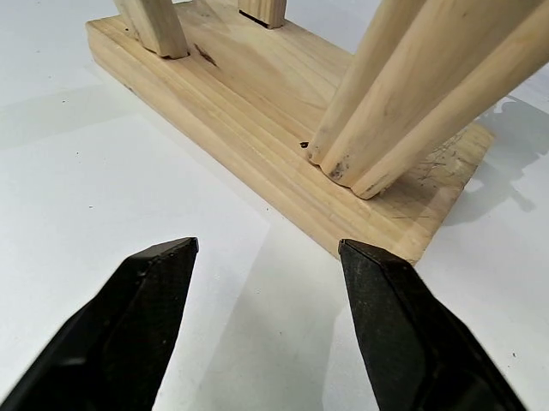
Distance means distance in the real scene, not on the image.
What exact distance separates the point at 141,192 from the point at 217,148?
0.05 m

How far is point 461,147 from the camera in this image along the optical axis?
161 mm

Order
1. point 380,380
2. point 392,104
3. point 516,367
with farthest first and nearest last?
point 516,367 > point 392,104 > point 380,380

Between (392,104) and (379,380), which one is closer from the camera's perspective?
(379,380)

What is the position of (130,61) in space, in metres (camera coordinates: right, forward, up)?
(-0.086, 0.157, 0.098)

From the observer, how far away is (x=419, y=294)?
2.42 inches

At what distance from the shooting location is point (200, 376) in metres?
0.10

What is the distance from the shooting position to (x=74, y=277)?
0.10 meters

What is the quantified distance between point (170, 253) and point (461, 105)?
0.322 ft

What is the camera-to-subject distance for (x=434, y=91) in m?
0.08

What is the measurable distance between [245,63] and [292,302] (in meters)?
0.15

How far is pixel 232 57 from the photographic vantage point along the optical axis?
0.571ft

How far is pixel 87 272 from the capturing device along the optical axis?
10.7cm

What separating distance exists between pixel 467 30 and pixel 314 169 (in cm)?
7.5

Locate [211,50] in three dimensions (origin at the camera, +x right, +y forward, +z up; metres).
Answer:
(-0.042, 0.173, 0.115)

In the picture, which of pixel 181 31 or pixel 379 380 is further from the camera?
pixel 181 31

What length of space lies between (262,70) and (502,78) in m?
0.14

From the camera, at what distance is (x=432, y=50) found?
0.07 meters

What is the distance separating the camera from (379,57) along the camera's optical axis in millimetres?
83

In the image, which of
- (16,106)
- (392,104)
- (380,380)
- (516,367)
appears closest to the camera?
(380,380)

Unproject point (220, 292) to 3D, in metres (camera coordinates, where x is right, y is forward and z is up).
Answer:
(-0.024, 0.114, -0.030)

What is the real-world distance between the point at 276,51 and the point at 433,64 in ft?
0.48

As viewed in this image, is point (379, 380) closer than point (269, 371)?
Yes
